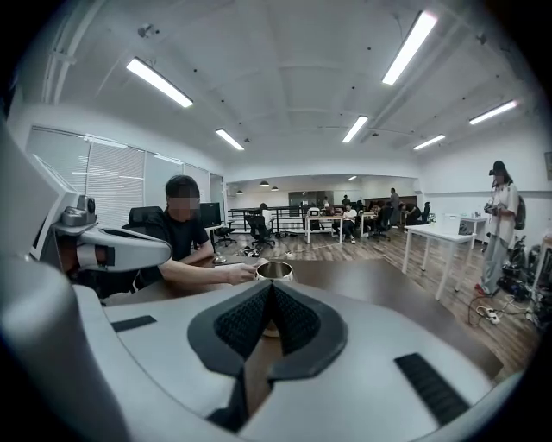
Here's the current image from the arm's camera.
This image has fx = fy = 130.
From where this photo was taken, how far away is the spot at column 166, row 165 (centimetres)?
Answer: 242cm, roughly.
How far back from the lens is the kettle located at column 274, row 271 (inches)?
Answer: Depth: 13in.
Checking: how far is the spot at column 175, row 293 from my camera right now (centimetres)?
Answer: Maybe 42cm.
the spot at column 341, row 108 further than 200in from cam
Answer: no
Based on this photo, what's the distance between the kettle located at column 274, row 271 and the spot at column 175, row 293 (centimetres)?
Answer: My estimate is 46cm.
